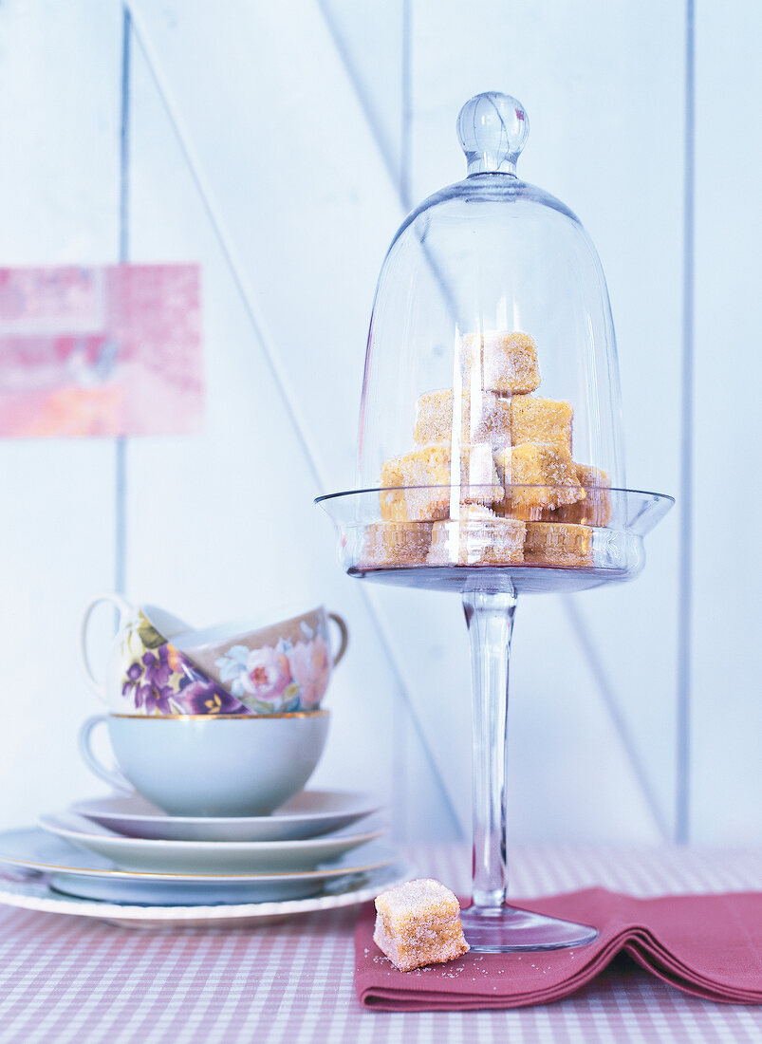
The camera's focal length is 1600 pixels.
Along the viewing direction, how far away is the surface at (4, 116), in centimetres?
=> 99.3 centimetres
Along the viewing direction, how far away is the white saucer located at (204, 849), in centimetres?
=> 69.2 centimetres
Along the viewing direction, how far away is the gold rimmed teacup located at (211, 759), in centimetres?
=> 73.2 centimetres
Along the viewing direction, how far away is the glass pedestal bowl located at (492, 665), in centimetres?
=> 69.1 centimetres
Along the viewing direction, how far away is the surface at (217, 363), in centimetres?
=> 97.5 centimetres
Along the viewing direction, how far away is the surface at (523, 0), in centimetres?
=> 98.5 centimetres
